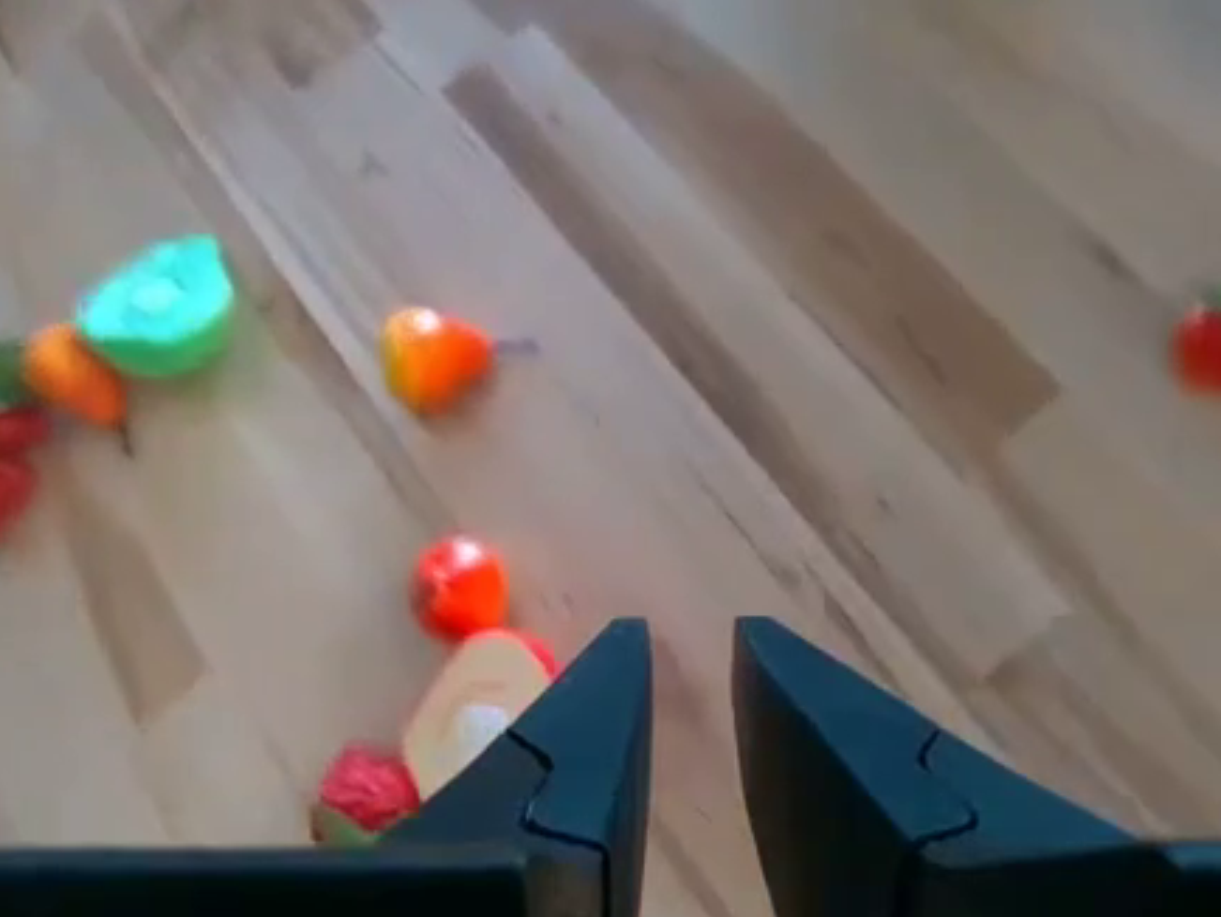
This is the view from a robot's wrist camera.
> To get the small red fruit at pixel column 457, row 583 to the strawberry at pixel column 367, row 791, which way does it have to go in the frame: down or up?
Down
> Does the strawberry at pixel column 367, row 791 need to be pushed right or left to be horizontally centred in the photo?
Right
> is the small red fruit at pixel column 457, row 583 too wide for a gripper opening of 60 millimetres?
No
